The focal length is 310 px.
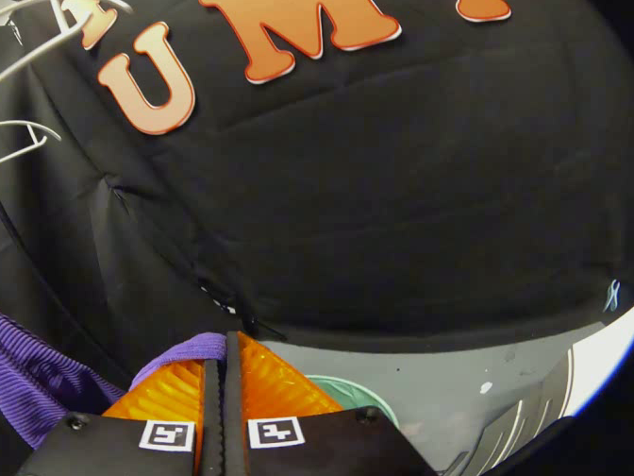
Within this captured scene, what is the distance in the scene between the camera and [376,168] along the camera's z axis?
700 millimetres

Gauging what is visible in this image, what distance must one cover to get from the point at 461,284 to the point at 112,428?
3.114ft

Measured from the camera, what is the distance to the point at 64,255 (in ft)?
2.13

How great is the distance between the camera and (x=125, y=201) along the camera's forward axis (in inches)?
32.72

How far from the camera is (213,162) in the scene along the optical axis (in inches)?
30.03

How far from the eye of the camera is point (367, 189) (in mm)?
734

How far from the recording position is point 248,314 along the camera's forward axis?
1122 millimetres

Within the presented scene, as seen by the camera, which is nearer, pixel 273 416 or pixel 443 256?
pixel 273 416

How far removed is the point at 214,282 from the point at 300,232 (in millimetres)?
405

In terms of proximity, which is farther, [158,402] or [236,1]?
[236,1]

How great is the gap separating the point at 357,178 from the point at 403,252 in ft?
0.90

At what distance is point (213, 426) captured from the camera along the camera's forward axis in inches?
2.91

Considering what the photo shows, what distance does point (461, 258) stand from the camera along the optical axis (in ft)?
2.62

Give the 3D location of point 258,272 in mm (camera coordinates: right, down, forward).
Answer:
(-186, 129, 975)

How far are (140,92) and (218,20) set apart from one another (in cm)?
33.3

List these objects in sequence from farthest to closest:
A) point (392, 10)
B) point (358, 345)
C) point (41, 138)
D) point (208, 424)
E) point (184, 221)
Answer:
point (358, 345), point (184, 221), point (41, 138), point (392, 10), point (208, 424)

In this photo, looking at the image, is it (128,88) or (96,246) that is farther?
(96,246)

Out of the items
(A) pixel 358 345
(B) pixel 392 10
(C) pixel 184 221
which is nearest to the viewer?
(B) pixel 392 10

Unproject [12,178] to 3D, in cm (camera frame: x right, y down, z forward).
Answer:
(-84.6, -17.8, 51.2)

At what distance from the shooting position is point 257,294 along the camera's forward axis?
1044 mm

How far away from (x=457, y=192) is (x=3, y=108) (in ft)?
4.59

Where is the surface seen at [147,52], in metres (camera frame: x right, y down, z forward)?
(-0.415, -0.574, 0.573)

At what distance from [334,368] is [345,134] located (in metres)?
0.98
